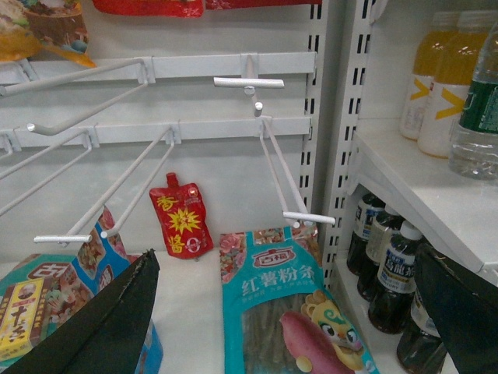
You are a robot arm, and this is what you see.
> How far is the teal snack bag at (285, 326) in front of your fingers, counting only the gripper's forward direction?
204 mm
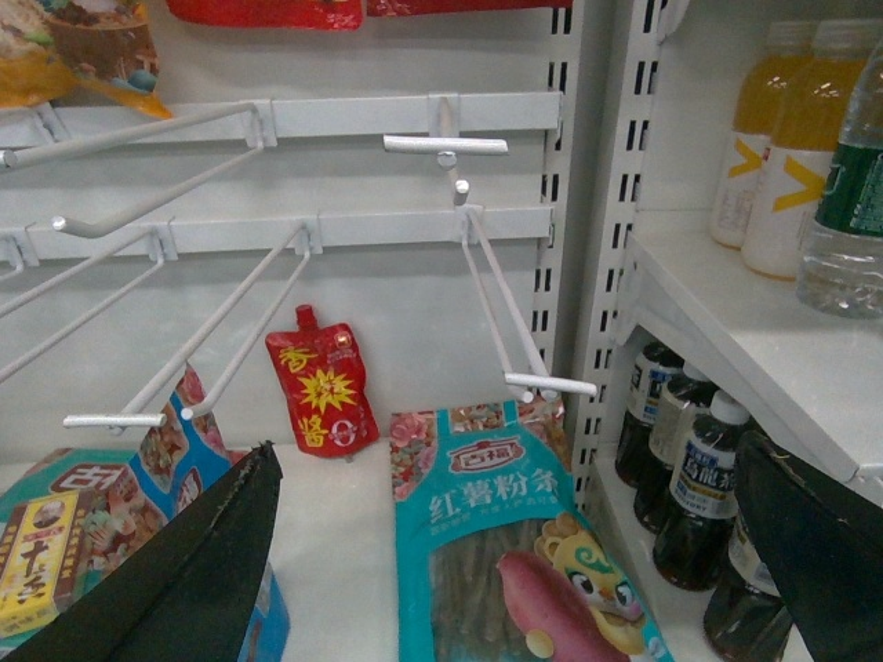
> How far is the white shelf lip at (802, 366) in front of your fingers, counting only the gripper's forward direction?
208 mm
